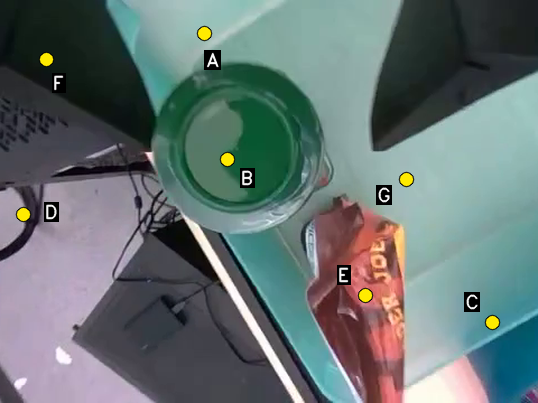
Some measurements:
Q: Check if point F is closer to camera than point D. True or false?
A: true
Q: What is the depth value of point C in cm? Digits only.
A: 13.0
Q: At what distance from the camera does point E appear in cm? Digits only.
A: 8.7
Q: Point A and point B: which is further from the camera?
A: point A
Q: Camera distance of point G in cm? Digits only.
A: 18.3
